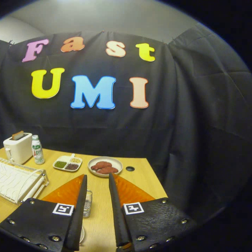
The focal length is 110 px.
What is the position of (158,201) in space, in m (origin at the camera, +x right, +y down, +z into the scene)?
(0.029, 0.063, 0.066)

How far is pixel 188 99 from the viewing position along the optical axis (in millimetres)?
837

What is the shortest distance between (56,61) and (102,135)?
2.776ft

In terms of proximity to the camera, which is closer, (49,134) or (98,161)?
(98,161)

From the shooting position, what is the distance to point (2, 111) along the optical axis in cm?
59.0

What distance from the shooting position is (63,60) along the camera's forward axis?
70.8 centimetres

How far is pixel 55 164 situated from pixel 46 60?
3.196 feet

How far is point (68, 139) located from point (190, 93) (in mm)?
1112

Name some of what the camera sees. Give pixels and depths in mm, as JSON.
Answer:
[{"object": "table", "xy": [138, 182], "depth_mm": 520}]

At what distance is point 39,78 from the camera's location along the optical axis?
677mm

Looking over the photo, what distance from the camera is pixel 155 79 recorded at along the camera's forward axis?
92.5 centimetres

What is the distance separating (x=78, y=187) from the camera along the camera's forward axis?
9.2 centimetres

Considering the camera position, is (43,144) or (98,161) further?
(43,144)

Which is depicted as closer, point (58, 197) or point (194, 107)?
point (58, 197)

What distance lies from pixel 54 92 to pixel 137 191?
95.0cm

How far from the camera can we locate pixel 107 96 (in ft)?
2.848

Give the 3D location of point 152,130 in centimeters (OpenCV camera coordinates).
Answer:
(23.8, 3.8, 99.6)

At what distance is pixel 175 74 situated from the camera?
910 millimetres
